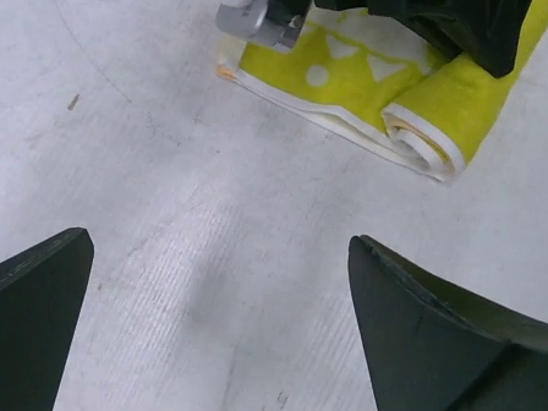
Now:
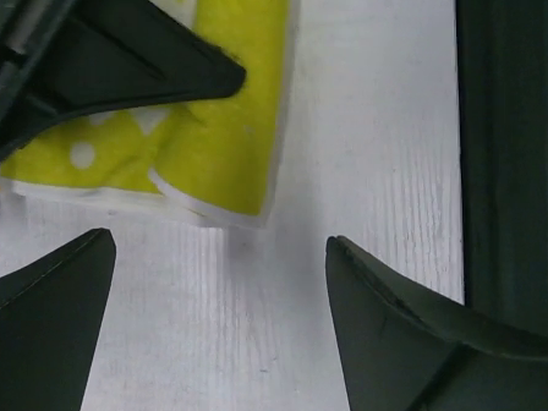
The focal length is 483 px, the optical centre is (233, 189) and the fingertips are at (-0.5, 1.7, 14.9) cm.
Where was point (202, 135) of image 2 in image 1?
[472, 96]
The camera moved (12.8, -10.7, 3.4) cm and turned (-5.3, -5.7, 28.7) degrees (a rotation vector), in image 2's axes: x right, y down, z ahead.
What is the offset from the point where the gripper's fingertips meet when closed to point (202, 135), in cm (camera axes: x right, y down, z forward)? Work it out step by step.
Match in image 1: (472, 96)
Lens distortion: small
Without the rotation = (472, 96) rotated by (5.3, 5.7, -28.7) degrees = (449, -82)
Disparity in x = 449 - 202 = 247 px
Pixels from centre = 449 - 233 = 216 px
Depth = (focal length * move right - pixels from centre * move ahead) / disparity = (483 * 12.8 - 216 * 3.4) / 247 = (6182.4 - 734.4) / 247 = 5448 / 247 = 22.1 cm
Right of the camera = (x - centre x) * depth / focal length = (202 - 233) * 22.1 / 483 = -1.4 cm
Down from the camera = (y - centre y) * depth / focal length = (135 - 189) * 22.1 / 483 = -2.5 cm
From the fingertips = (right, down, depth) - fingertips = (-1.4, -2.5, 22.1) - (-0.5, 1.7, 14.9) = (-0.9, -4.2, 7.2) cm
Would the fingertips close on that exact spot? no
